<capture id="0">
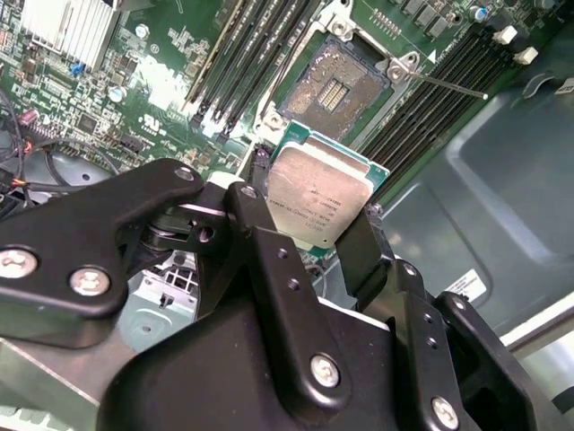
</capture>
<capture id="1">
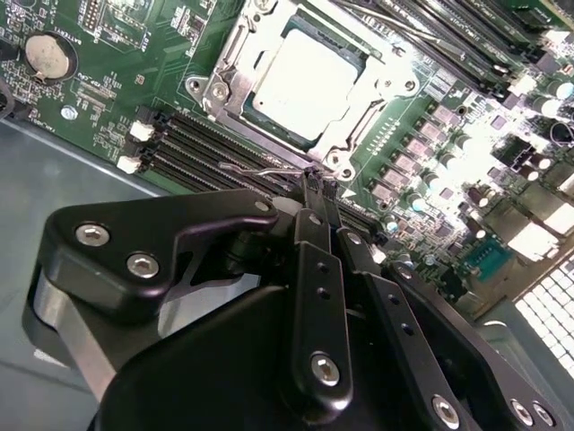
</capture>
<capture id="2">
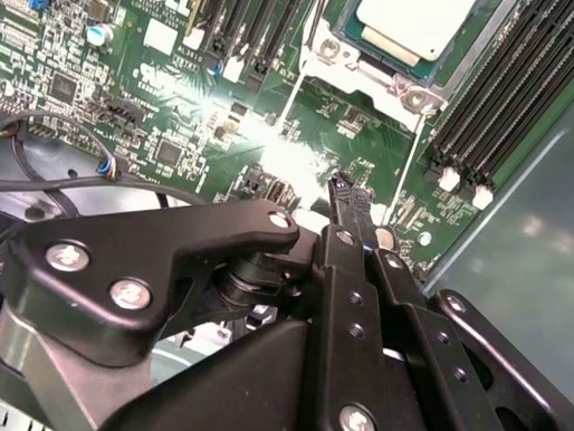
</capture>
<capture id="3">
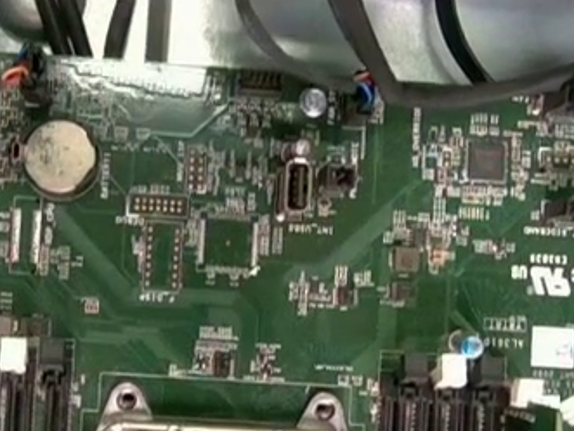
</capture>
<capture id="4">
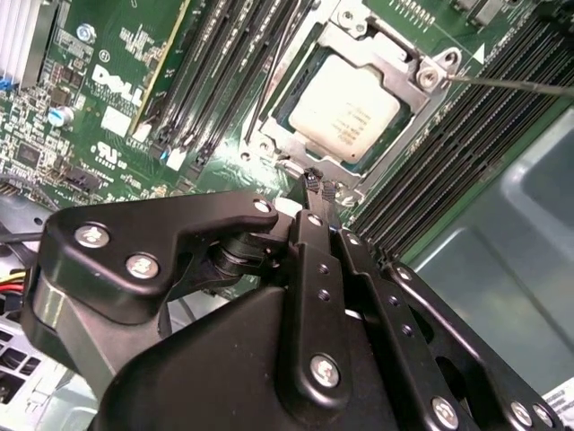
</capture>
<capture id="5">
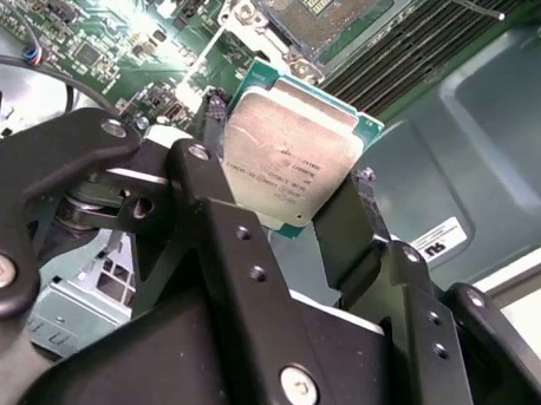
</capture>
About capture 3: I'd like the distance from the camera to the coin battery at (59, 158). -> about 7.2 inches
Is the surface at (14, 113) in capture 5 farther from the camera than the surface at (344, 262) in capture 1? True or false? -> true
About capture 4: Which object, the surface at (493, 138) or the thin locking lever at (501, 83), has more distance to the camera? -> the surface at (493, 138)
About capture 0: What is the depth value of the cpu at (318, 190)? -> about 5.7 inches
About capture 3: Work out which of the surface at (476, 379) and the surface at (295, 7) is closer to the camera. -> the surface at (476, 379)
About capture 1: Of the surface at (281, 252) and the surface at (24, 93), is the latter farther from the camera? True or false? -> true
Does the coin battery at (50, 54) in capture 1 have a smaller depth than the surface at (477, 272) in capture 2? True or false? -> true
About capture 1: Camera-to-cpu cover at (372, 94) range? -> about 7.0 inches
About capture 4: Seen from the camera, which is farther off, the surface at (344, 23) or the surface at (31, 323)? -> the surface at (344, 23)
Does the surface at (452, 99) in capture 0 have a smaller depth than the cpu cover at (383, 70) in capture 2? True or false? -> false
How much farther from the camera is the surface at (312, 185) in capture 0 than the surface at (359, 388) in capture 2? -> 2.9 inches
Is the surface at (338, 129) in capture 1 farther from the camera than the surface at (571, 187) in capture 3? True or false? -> false
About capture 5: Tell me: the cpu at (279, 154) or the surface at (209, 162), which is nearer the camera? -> the surface at (209, 162)
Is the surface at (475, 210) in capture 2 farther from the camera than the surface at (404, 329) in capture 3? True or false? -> true
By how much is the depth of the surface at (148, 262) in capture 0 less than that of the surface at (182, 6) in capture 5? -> 5.8 inches
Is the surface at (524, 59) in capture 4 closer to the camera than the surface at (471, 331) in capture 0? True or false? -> false
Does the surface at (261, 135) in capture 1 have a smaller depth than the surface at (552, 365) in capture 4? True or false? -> false
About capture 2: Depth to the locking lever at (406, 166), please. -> about 9.0 inches
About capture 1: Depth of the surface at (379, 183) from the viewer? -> about 7.9 inches
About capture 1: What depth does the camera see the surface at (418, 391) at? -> about 2.7 inches
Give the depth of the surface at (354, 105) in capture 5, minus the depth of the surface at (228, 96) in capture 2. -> 3.0 inches
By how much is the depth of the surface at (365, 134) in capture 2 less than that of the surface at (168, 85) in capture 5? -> 2.4 inches
